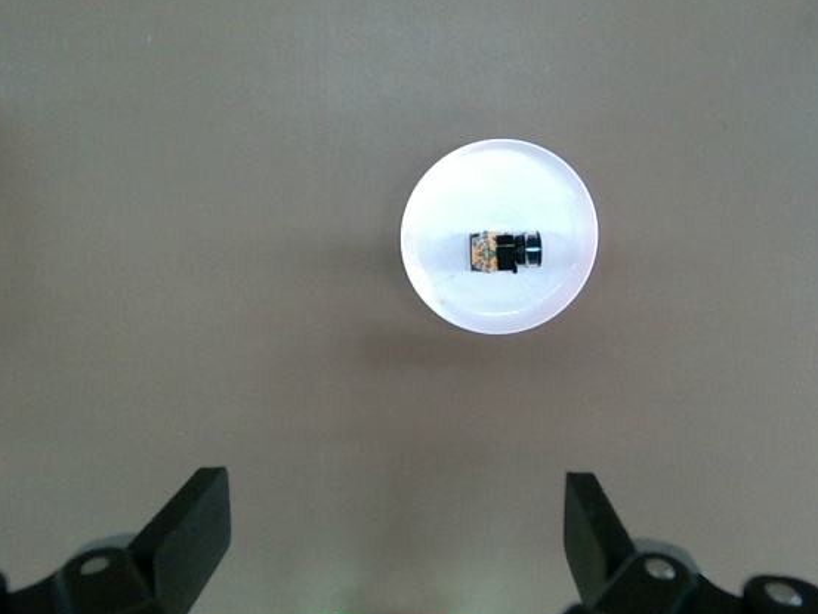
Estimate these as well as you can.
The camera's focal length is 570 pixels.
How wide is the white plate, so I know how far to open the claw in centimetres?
about 18 centimeters
